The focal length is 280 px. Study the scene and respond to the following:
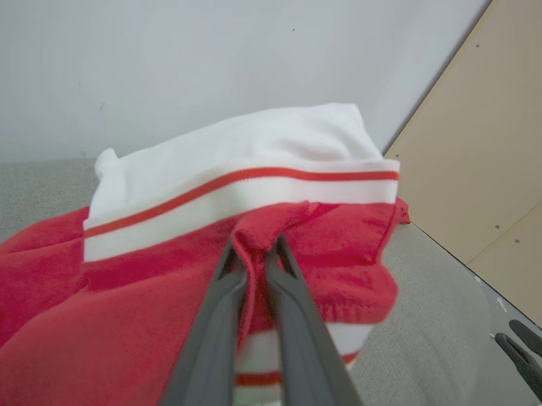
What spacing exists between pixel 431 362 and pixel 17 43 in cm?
63.7

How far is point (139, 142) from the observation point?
53.2cm

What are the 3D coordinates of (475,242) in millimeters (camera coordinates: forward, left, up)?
(1228, -862, -168)

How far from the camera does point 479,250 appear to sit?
122.3 cm

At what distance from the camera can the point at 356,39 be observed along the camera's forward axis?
751mm

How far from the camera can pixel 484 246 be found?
1.209 meters

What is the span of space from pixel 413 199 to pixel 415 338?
1.147 meters

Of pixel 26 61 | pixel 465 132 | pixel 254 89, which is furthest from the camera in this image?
pixel 465 132

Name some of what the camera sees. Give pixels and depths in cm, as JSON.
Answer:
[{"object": "board", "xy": [537, 141], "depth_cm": 102.6}]

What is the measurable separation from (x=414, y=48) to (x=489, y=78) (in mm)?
365

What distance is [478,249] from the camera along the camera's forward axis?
1.226m

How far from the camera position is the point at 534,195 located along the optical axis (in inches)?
41.95

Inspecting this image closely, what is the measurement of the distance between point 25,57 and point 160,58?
0.195 meters

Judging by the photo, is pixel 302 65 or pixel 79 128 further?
pixel 302 65

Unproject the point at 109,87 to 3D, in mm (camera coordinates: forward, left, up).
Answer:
(433, 269, 192)

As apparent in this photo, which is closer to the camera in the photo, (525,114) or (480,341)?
(480,341)

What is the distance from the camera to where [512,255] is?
115.5 centimetres

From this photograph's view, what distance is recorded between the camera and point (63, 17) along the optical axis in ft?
1.101
